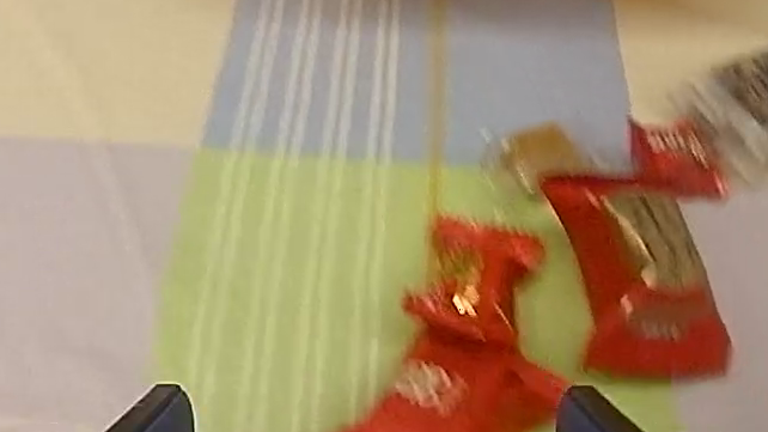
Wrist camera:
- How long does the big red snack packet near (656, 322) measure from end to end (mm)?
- Approx. 59 mm
